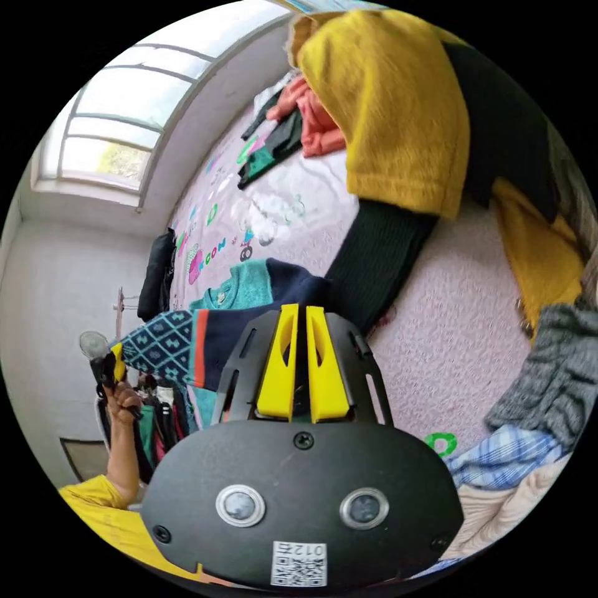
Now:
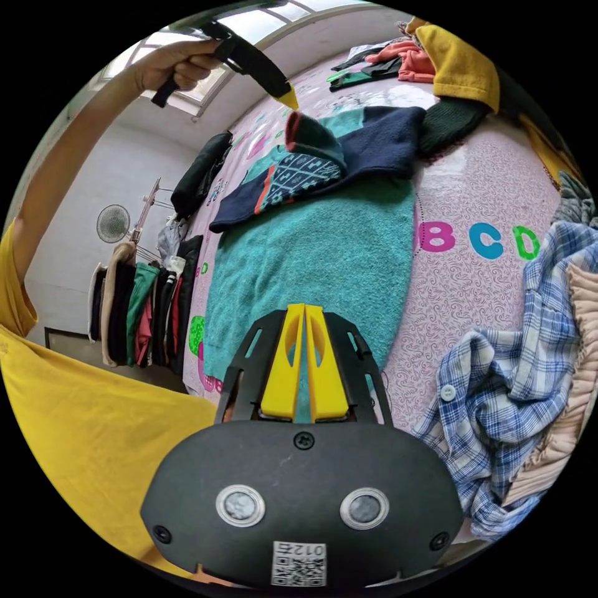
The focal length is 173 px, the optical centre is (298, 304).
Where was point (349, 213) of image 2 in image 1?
hidden
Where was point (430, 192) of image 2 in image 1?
hidden
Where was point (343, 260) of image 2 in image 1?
hidden
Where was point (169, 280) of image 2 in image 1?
[165, 411]
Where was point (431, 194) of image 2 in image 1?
hidden
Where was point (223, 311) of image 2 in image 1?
hidden
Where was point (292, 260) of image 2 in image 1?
hidden
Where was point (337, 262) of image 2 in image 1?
hidden
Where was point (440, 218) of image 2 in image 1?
hidden
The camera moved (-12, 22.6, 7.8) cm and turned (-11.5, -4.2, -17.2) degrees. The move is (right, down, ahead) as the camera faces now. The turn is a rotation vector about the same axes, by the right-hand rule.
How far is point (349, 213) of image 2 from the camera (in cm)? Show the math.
Same point in image 1: hidden, so can't triangulate
Estimated depth ≈ 19.2 cm
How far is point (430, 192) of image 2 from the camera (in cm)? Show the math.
Same point in image 1: hidden, so can't triangulate
Estimated depth ≈ 13.6 cm
